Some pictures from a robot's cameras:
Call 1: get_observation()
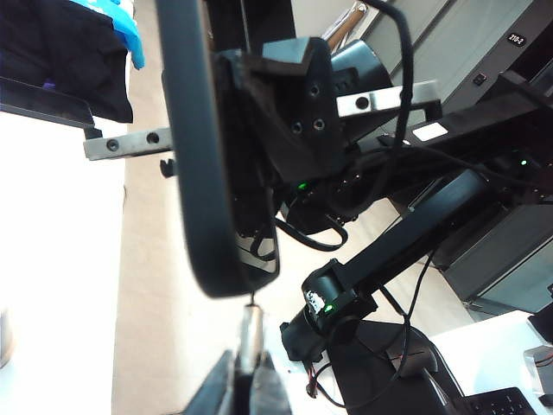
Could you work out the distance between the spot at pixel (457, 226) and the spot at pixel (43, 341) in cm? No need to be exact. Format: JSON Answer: {"estimate_cm": 45}
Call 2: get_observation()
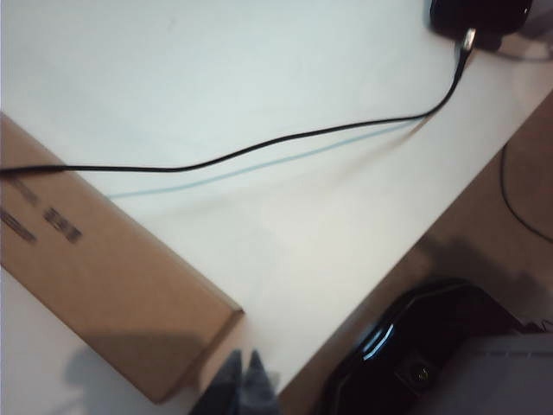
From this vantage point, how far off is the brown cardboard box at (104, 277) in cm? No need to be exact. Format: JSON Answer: {"estimate_cm": 24}
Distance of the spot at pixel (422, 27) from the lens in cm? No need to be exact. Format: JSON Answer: {"estimate_cm": 38}
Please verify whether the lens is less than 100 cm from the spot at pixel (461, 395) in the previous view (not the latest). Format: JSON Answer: {"estimate": true}
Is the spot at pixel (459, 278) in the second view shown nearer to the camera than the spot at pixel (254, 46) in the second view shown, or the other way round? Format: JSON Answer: {"estimate": "spot at pixel (254, 46) in the second view shown"}
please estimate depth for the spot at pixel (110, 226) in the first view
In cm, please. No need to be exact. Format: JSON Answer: {"estimate_cm": 54}
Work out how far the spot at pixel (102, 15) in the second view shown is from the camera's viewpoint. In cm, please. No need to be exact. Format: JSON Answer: {"estimate_cm": 37}
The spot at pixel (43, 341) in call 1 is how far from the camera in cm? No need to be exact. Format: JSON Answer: {"estimate_cm": 38}
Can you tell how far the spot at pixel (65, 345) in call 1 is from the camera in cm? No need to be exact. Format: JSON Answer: {"estimate_cm": 38}
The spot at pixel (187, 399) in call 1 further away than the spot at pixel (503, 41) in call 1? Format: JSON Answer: {"estimate": false}
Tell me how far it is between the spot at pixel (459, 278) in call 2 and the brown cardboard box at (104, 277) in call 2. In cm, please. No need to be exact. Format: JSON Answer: {"estimate_cm": 100}
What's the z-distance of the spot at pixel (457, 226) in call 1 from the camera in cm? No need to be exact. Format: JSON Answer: {"estimate_cm": 45}
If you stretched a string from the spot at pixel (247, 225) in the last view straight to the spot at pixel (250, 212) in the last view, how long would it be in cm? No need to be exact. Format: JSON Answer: {"estimate_cm": 1}
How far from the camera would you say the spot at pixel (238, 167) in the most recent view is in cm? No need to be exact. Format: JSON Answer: {"estimate_cm": 33}
